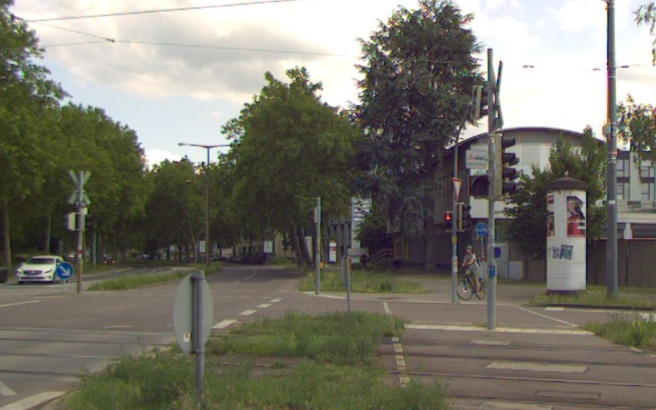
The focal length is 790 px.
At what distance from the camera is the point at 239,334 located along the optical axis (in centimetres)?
1193

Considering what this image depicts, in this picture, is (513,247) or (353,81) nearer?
(513,247)

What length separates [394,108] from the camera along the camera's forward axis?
2190 inches

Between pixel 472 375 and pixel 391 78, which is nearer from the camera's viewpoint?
pixel 472 375

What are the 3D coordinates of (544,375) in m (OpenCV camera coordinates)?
(2.49, 1.87, 8.75)

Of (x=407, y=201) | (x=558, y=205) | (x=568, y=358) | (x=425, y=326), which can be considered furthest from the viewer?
(x=407, y=201)

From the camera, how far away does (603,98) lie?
24.2 m

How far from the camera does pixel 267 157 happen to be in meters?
50.7

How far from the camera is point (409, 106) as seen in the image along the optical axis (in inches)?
2083

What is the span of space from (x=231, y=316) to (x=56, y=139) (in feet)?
162

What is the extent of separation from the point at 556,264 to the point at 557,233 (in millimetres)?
1067

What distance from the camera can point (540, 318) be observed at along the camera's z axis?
51.4ft

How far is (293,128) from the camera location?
50.0 meters

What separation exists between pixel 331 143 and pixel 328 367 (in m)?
39.5

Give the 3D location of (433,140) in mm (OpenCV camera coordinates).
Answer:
(6925, -4058, 51059)

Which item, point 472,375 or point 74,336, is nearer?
point 472,375

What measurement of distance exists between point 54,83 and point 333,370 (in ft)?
154

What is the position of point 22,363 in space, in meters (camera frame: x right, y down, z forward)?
(-3.72, 1.89, 10.11)

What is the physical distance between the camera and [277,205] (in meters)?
79.5

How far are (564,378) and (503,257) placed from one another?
4058 centimetres

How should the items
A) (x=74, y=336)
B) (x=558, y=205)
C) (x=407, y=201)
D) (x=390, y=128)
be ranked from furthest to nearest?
(x=390, y=128) → (x=407, y=201) → (x=558, y=205) → (x=74, y=336)

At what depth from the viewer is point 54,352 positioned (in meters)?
11.1

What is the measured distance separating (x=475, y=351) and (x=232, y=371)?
13.8ft
